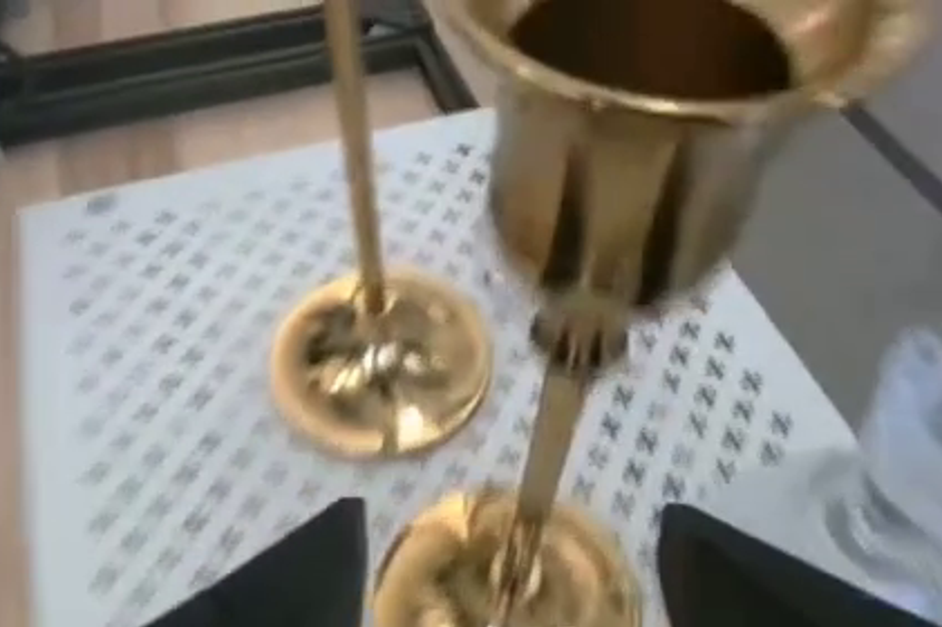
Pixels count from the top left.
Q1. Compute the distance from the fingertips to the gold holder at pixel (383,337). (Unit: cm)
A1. Approx. 11.0cm

